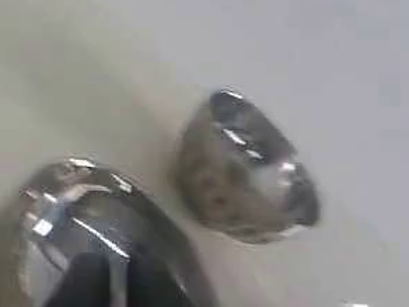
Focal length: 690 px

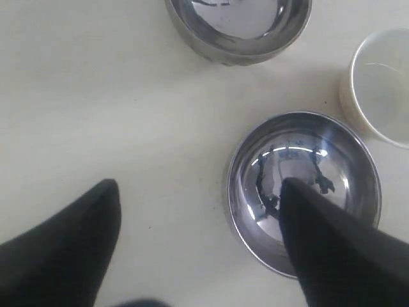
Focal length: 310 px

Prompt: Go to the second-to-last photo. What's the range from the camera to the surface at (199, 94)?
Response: approx. 70.9 cm

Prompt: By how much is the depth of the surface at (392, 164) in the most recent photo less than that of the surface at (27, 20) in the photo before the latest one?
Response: 18.0 cm

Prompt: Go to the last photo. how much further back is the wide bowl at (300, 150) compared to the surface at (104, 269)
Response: approx. 17.1 cm

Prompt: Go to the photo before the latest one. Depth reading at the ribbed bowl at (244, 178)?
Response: approx. 51.9 cm

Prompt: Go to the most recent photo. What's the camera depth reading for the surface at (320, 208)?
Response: approx. 9.3 cm

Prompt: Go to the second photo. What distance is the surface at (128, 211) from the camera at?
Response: approx. 29.3 cm

